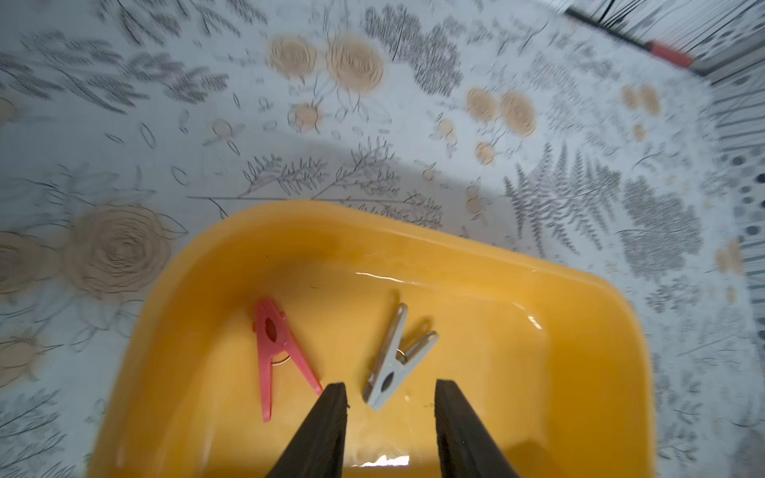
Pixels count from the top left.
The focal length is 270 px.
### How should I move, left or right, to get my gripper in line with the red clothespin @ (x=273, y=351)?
Left, I think.

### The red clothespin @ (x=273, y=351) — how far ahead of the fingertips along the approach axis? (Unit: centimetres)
Estimated 3.5 cm.

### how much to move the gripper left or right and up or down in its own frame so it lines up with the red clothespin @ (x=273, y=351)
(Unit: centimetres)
It's 5.7 cm left and 2.1 cm down in the gripper's frame.

